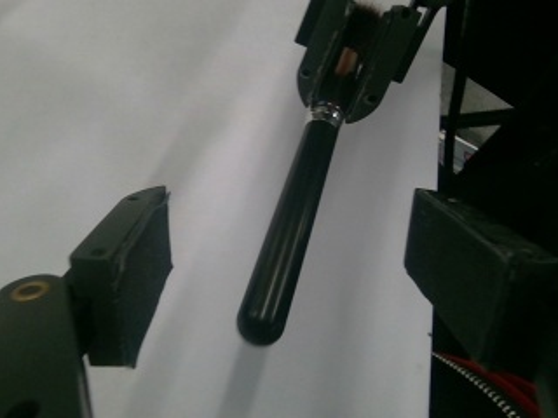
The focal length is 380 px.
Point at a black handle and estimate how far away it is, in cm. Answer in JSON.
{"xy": [271, 291], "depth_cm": 8.9}
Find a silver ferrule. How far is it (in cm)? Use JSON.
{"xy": [326, 112], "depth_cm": 13.0}
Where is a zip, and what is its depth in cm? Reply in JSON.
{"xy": [469, 377], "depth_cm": 18.0}
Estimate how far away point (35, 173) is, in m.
0.17
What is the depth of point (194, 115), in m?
0.21
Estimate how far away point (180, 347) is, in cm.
16.1
